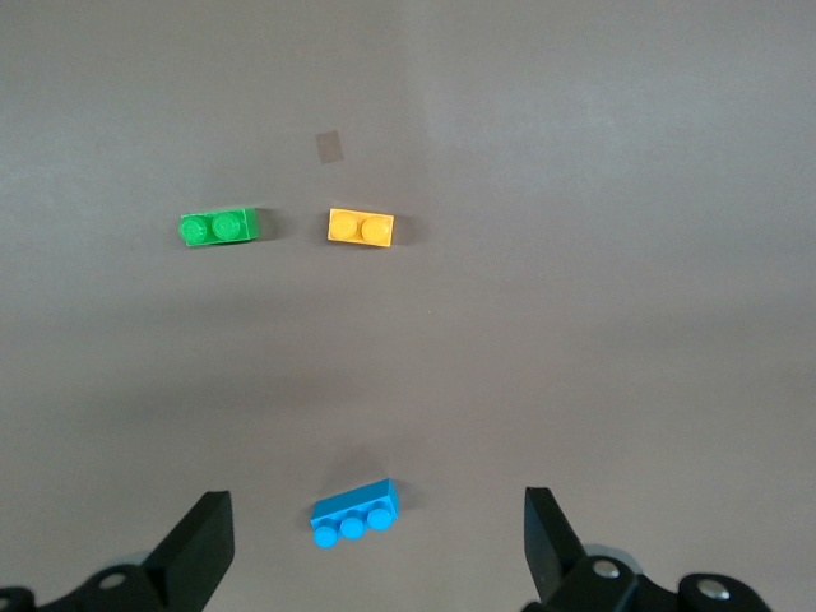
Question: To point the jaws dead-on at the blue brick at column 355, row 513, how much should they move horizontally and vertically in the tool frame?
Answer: left 54 millimeters, down 195 millimeters

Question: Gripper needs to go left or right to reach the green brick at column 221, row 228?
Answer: left

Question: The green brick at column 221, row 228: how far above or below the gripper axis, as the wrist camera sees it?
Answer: up 114 millimeters

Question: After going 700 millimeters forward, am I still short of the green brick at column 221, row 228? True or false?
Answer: false

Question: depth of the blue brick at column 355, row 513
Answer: ~548 millimeters

